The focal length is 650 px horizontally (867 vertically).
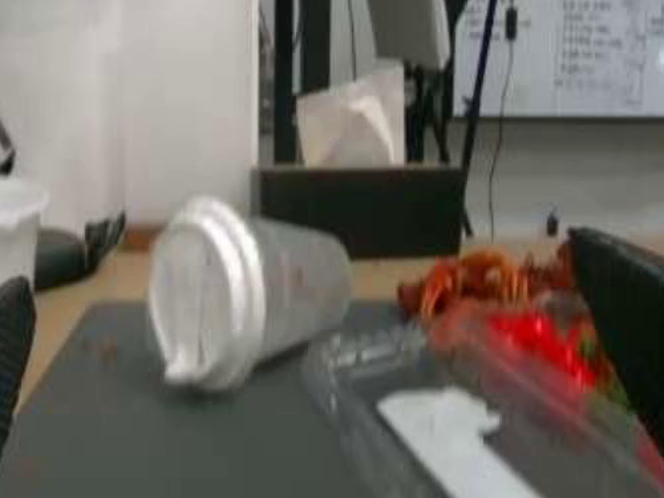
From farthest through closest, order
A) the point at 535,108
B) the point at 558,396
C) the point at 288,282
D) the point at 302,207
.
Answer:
the point at 535,108, the point at 302,207, the point at 288,282, the point at 558,396

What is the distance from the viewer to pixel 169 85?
0.720m

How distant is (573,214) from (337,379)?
9.125 feet

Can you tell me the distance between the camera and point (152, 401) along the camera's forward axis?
15.04 inches

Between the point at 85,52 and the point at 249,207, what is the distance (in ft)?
0.794

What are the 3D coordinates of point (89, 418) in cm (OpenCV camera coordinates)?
(-14.0, 7.4, 36.1)

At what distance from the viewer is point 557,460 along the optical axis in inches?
12.97

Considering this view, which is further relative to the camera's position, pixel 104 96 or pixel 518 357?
pixel 104 96

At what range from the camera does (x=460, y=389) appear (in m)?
0.394

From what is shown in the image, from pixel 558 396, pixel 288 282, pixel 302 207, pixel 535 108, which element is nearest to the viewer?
pixel 558 396

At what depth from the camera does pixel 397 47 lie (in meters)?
1.518

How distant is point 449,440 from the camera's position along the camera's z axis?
0.347m

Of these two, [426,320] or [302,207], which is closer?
[426,320]

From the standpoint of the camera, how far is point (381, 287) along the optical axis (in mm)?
632

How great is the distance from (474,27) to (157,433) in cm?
242.3

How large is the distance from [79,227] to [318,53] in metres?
0.385

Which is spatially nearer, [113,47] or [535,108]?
[113,47]

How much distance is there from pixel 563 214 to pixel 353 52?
1137 millimetres

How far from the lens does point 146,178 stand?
0.736 metres

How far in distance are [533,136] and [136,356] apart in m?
2.644

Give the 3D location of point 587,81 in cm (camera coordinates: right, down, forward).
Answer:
(99.5, -50.0, 269.4)

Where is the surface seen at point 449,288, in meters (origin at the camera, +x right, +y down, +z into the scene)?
(0.087, 0.022, 0.512)

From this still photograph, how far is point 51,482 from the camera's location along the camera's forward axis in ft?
0.987
